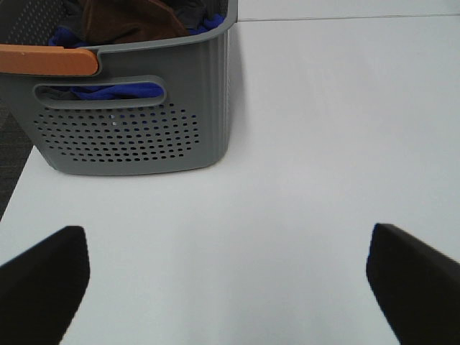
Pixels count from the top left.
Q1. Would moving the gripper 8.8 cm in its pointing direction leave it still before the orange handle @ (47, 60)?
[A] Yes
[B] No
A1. A

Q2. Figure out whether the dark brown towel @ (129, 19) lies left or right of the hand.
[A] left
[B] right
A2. A

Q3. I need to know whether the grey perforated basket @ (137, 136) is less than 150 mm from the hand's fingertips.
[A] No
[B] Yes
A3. A

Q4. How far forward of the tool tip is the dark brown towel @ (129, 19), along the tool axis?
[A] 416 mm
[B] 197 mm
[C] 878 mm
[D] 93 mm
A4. A

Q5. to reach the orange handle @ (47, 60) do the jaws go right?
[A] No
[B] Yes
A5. A

